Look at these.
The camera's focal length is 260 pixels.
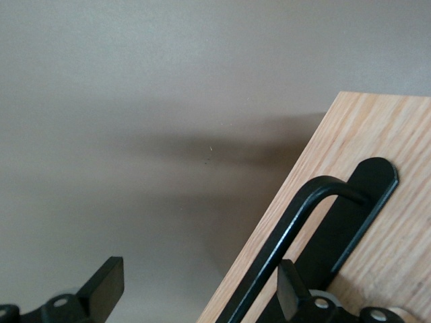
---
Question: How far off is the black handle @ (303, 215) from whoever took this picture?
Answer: I'd say 134 mm.

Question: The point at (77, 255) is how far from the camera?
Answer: The camera is 401 mm from the point at (77, 255).

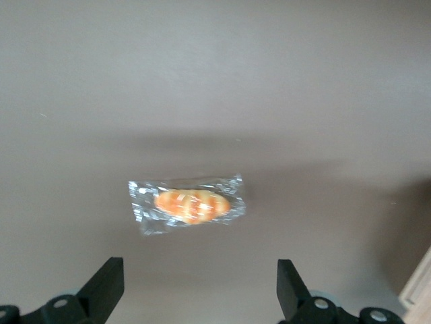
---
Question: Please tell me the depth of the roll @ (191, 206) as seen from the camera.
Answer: Somewhere near 460 mm.

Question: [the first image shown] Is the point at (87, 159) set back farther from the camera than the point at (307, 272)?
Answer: Yes

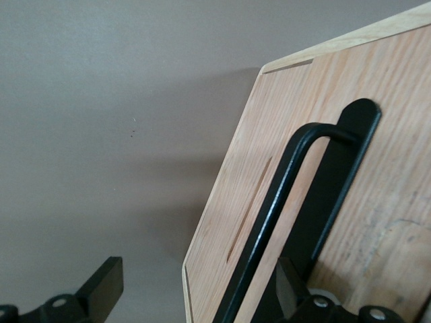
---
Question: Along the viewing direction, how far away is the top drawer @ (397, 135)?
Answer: Its depth is about 122 mm.

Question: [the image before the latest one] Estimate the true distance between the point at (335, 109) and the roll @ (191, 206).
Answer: Straight line: 315 mm.

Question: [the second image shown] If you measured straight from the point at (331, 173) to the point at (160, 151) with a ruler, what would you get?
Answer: Around 330 mm, point to point.

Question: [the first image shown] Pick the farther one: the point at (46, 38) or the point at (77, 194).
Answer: The farther one is the point at (77, 194).

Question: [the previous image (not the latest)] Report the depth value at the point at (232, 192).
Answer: Around 492 mm.

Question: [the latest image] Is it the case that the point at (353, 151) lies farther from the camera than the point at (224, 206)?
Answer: No

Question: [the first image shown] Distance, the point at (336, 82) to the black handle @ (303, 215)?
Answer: 309 mm

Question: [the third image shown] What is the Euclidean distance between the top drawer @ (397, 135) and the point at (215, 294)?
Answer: They're about 224 mm apart.

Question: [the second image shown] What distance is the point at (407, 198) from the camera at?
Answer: Depth: 534 mm.

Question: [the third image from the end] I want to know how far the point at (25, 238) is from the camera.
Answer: Roughly 381 mm.

